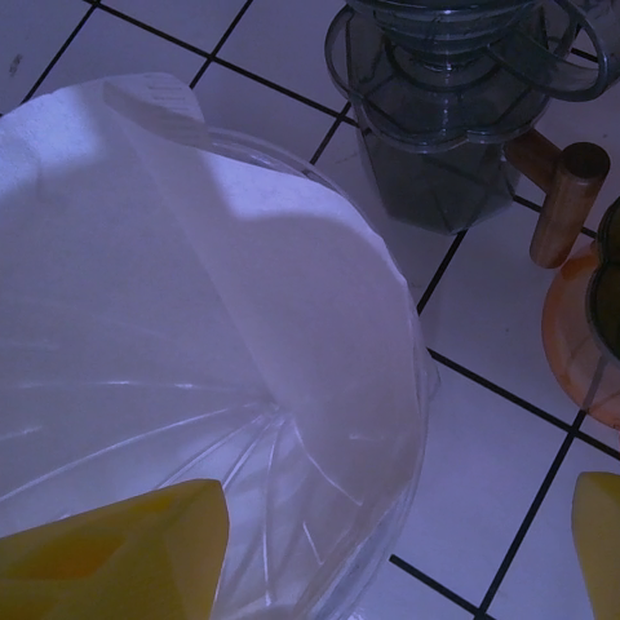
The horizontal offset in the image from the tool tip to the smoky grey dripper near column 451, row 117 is 2.2cm to the right.
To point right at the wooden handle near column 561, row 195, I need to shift 6.7cm to the right and 2.5cm up.
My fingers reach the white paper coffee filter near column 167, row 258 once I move 5.2cm to the left, 3.2cm up and 4.2cm forward.
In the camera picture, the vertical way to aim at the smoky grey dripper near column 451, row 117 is up.
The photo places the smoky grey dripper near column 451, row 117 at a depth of 19.3cm.
